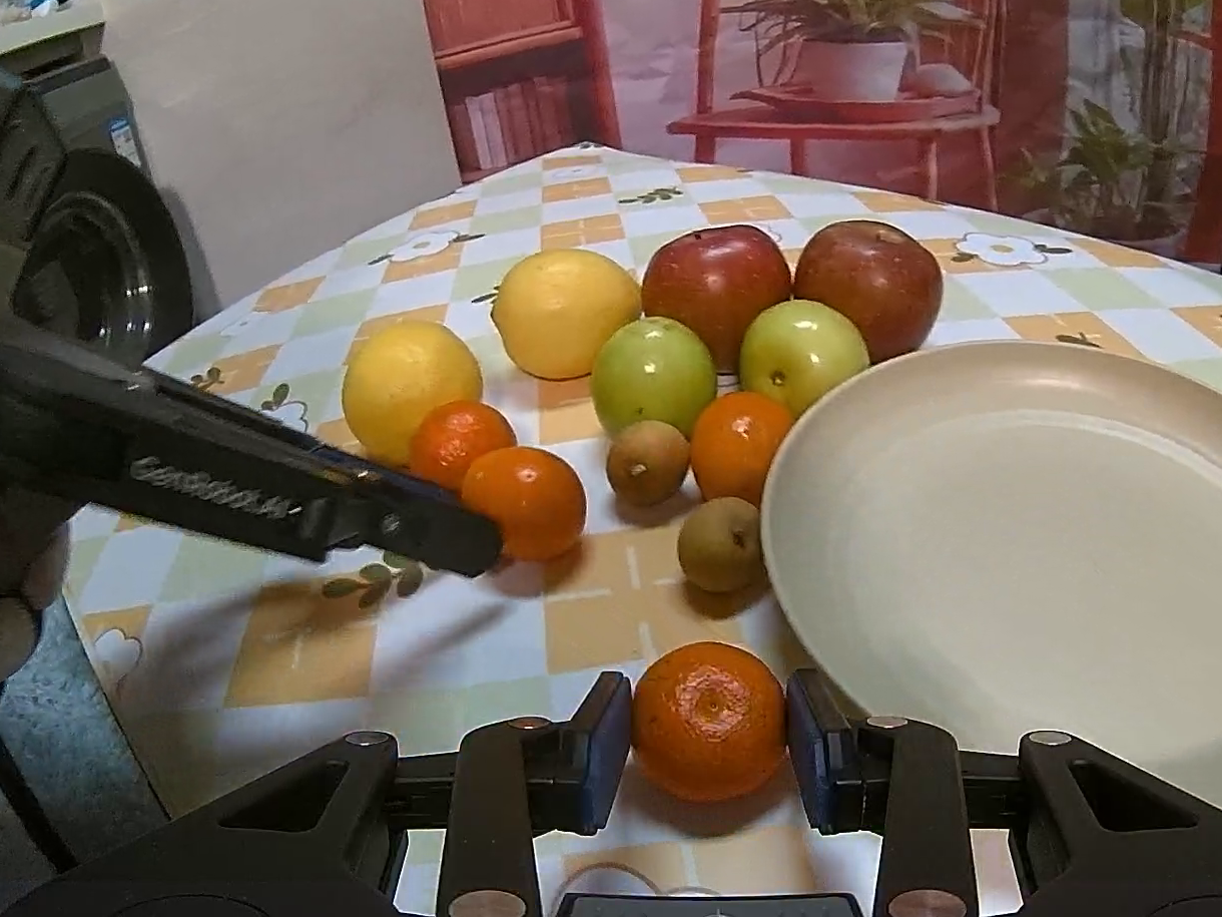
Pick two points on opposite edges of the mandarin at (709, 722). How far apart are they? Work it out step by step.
True size ≈ 3.3 cm
Opposite edges: (709, 641), (709, 803)
Apparent size = 803 - 641 = 162 px
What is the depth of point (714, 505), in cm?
21.4
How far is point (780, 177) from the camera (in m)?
0.541
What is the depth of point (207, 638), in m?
0.220
